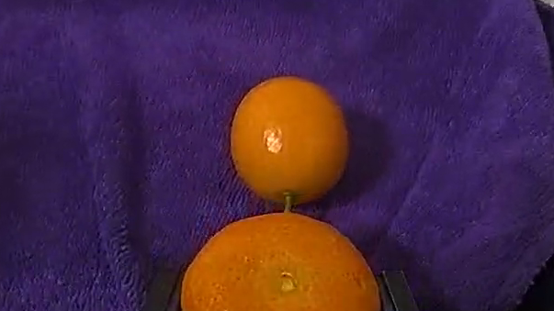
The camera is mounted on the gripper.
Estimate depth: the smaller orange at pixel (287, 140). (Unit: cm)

The camera is 13.7 centimeters from the smaller orange at pixel (287, 140).

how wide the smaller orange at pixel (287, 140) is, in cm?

3.0 centimeters, roughly.

